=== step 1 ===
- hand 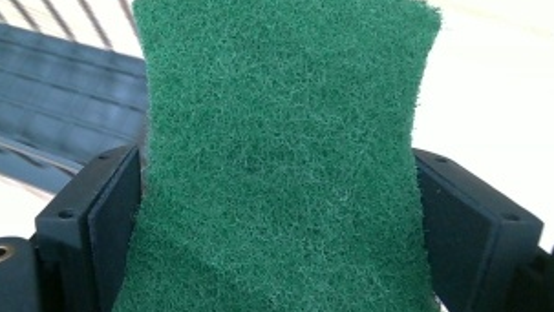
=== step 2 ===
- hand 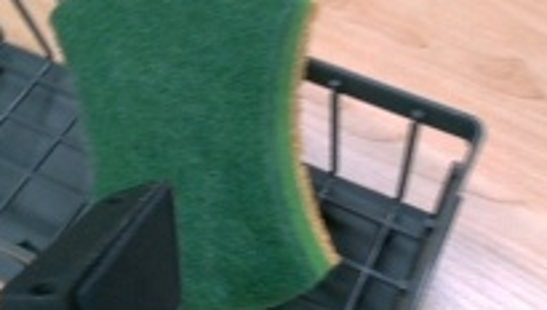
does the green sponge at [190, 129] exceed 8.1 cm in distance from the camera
Yes

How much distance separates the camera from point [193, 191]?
17.0 cm

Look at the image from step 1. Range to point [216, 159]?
8.4 cm

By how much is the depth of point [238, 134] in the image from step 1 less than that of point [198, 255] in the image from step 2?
8.7 cm

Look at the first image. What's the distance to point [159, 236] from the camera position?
8.1 cm

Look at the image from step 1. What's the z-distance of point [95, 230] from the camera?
6.7 cm

